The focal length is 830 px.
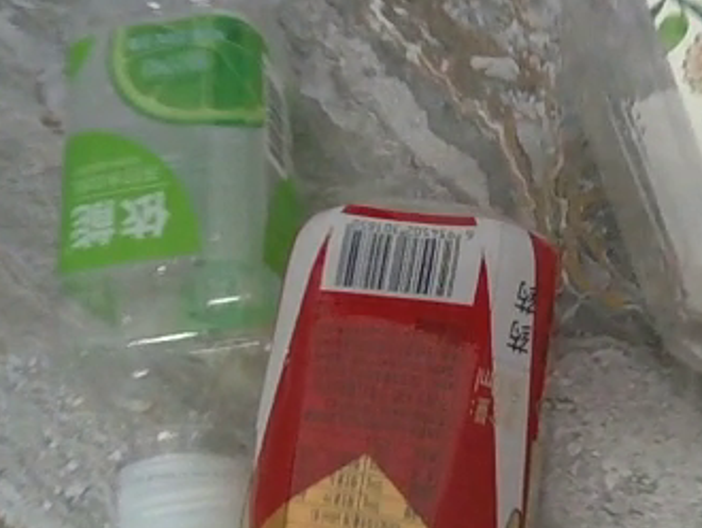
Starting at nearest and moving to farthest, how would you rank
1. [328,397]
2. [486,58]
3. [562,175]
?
[328,397] → [562,175] → [486,58]

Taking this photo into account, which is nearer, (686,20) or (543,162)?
(686,20)

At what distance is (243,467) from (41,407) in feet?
0.295

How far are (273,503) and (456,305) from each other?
0.186 ft

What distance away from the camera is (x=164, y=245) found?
0.692ft

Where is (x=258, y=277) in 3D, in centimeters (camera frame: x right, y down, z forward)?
(-2.2, 0.4, 20.9)

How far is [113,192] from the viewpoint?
0.220 meters

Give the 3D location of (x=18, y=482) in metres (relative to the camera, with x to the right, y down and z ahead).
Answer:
(-0.101, 0.067, 0.260)

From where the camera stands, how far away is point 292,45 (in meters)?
0.296

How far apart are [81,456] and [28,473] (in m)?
0.018

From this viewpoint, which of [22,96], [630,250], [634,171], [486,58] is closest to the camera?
[634,171]

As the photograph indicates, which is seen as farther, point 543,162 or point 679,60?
point 543,162

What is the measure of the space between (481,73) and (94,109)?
0.394 feet

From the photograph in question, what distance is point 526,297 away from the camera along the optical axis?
18.0cm

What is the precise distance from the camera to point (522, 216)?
25.2 centimetres

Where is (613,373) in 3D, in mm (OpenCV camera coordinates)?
(74, 31, 227)

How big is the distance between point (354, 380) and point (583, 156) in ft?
0.393

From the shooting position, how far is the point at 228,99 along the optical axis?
22.7 cm

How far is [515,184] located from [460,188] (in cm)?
1.7

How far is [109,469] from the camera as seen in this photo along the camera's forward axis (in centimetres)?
25.4

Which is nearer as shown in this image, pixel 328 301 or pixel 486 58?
pixel 328 301

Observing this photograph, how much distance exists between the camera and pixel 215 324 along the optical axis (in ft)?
0.674

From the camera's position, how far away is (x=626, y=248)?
228mm
